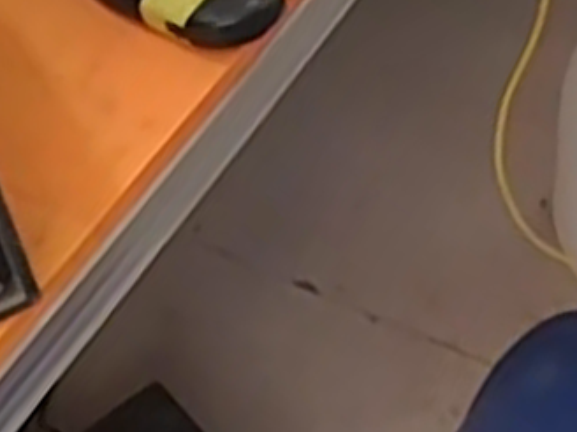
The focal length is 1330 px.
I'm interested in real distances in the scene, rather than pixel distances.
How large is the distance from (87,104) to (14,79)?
1.45 inches

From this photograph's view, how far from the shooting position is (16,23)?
1.742 ft

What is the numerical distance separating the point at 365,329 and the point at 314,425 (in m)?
0.085

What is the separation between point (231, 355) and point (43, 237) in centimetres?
64.8

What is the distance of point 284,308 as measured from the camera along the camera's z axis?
1089 mm

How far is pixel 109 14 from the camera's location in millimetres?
522

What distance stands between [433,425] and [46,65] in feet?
1.797

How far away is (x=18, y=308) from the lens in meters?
0.423

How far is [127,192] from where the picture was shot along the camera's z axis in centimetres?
46.3

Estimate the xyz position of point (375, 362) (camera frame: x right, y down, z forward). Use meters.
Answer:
(0.067, 0.113, 1.037)

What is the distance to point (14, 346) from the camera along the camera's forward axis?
43.1 centimetres

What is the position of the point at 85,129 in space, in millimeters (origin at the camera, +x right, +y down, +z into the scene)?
(-74, -32, 485)

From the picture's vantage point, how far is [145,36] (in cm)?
50.9

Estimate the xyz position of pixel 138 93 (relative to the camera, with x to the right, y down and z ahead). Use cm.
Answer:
(-5.6, -4.5, 49.1)

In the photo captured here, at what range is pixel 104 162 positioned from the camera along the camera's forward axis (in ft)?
1.546

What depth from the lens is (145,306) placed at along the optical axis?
110.6 centimetres

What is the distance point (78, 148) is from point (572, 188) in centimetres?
58.2
